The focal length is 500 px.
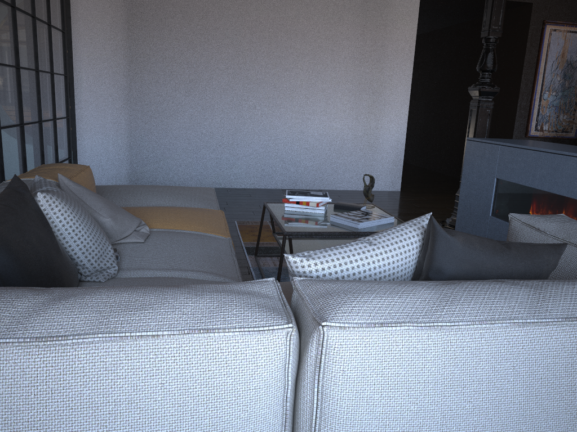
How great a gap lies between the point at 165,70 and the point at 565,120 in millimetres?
5180

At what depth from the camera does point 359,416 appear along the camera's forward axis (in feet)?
3.23

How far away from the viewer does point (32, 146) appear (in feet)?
11.9

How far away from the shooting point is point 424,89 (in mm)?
9184

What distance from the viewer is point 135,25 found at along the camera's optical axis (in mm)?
5480

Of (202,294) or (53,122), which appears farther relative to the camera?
(53,122)

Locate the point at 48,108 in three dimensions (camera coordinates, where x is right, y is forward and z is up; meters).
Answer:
(-1.93, 4.02, 0.89)

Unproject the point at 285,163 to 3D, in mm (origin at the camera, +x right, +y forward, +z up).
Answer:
(-38, 6150, 681)

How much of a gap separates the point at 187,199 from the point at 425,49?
23.8 ft

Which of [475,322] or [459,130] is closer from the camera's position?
[475,322]

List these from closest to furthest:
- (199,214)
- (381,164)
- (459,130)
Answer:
(199,214)
(381,164)
(459,130)

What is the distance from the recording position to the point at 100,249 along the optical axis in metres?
1.80

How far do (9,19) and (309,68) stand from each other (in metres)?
3.46

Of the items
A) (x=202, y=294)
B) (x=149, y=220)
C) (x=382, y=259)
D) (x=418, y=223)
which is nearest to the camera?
(x=202, y=294)

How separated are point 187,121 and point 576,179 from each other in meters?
4.14

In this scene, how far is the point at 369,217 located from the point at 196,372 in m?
2.04

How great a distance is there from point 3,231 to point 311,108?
4.99 metres

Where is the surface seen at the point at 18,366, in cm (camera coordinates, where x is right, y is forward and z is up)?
(-46, 86, -25)

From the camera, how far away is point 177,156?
589cm

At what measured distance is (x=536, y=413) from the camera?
1.05m

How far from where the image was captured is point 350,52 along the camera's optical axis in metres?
5.98

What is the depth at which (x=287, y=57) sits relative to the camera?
19.2 ft

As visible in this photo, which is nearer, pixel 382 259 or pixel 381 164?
pixel 382 259
